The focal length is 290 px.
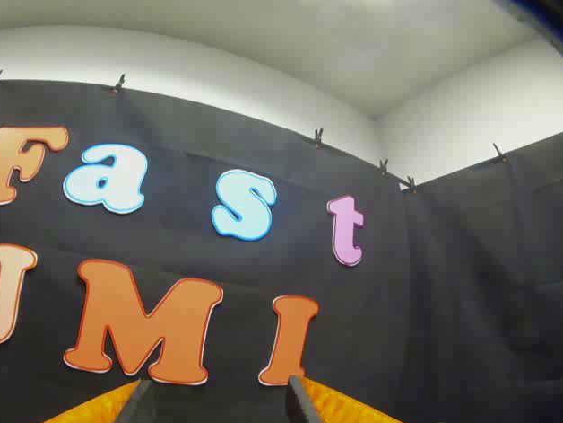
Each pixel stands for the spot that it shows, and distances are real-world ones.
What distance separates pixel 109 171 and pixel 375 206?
74.0cm

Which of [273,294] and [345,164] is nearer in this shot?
[273,294]

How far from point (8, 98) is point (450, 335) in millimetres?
1625

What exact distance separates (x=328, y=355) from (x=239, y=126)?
711mm

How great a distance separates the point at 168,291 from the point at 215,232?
0.176 metres

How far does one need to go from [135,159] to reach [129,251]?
0.242 m

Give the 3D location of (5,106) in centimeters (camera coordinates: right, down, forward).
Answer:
(-74.6, -41.1, 48.8)

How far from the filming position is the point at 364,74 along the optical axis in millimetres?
1937

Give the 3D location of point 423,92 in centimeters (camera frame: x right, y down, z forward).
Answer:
(124.4, -115.9, 200.1)

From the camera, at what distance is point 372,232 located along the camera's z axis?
823mm

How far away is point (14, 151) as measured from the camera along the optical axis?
1.536ft

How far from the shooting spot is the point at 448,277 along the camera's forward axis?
88.3cm

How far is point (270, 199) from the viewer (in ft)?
2.247

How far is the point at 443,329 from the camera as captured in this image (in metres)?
0.782

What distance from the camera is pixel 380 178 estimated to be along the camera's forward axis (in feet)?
3.045

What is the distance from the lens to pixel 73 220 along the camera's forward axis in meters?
0.490

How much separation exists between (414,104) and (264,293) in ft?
7.633

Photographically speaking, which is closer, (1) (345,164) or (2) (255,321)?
(2) (255,321)

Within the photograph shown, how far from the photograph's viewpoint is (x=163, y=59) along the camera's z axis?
56.10 inches

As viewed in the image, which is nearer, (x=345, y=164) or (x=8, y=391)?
(x=8, y=391)

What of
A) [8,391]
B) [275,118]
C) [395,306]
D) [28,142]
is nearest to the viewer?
[8,391]

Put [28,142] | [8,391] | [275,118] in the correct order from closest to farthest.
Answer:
1. [8,391]
2. [28,142]
3. [275,118]

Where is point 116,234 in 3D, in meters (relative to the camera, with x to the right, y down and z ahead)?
(-0.339, 0.047, 0.519)
